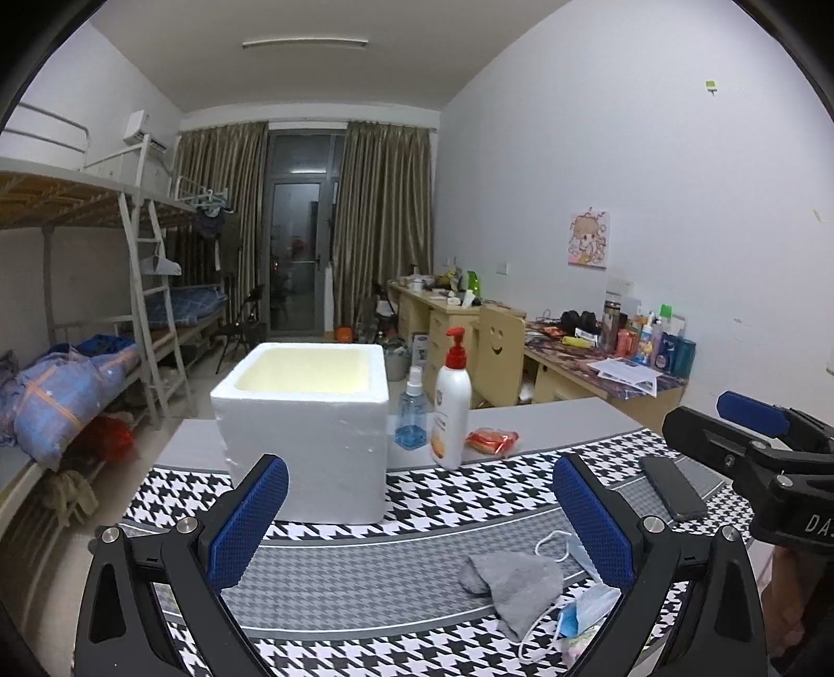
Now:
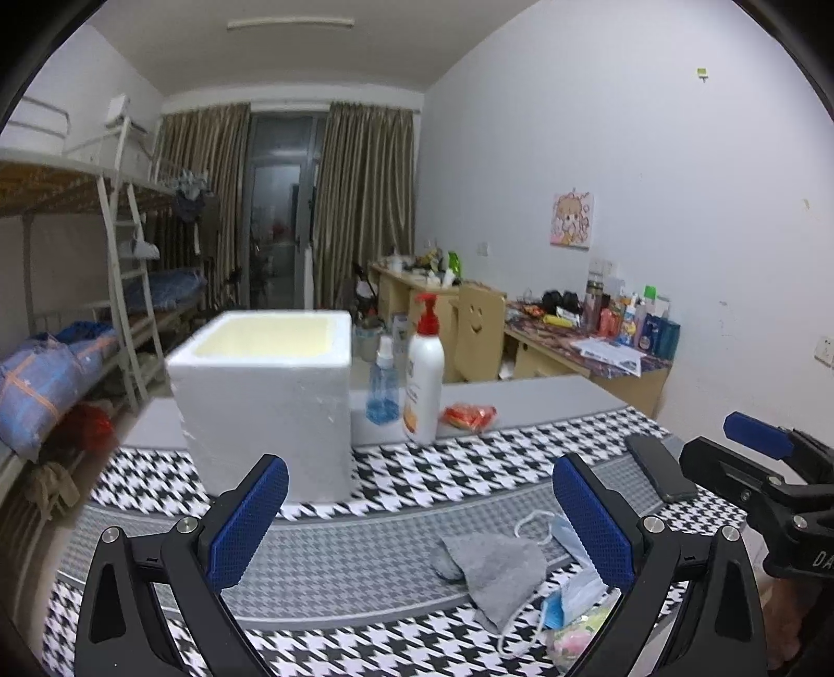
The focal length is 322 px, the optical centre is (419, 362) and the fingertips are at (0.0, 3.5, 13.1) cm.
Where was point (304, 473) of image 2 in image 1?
[342, 497]
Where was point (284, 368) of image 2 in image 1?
[326, 404]
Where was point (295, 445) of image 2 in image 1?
[334, 472]
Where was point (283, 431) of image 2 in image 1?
[324, 459]
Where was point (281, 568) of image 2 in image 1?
[320, 584]
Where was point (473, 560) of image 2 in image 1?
[498, 576]
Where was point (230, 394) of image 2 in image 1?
[274, 426]
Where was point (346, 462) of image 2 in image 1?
[381, 487]
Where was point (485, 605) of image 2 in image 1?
[508, 616]
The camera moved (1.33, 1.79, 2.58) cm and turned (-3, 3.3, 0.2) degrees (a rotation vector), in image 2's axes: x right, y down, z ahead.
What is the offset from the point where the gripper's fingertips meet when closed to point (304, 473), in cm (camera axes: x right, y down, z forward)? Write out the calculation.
In image 1: (342, 497)
Lens distortion: too large to triangulate
Depth by eye ≈ 28.3 cm
Right of the camera ≈ -11.1 cm
Down from the camera ≈ 10.7 cm
Offset = (right, down, depth) - fingertips = (-11.1, 10.7, 28.3) - (0.0, 3.5, 13.1) = (-11.1, 7.2, 15.2) cm
Between the fingers? no
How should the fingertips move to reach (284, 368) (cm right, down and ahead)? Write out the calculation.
In image 1: (326, 404)
Lens distortion: too large to triangulate
Depth by eye ≈ 24.1 cm
Right of the camera ≈ -10.8 cm
Down from the camera ≈ 0.5 cm
Offset = (right, down, depth) - fingertips = (-10.8, 0.5, 24.1) - (0.0, 3.5, 13.1) = (-10.8, -3.0, 11.0) cm
Between the fingers? no
